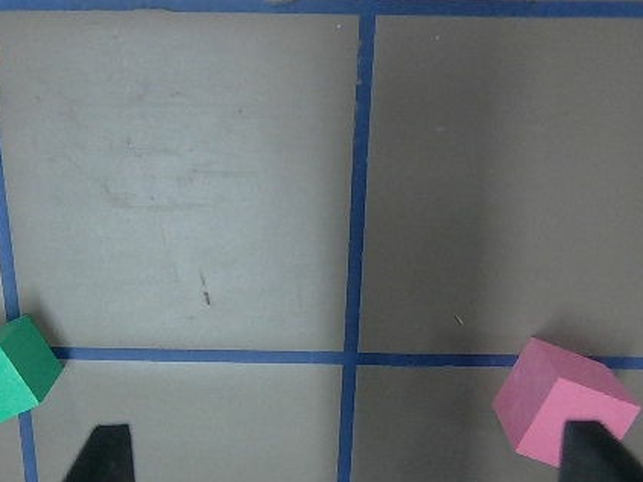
**Which side of the pink cube at [554, 386] is the midpoint between the green cube at [6, 370] and the pink cube at [554, 386], left or right?**
left

**Suppose a sheet of paper hides the photo's right half. Would most of the pink cube at [554, 386] be hidden?**
yes

**If only the right half of the picture were kept, would the green cube at [6, 370] be cropped out?**
yes

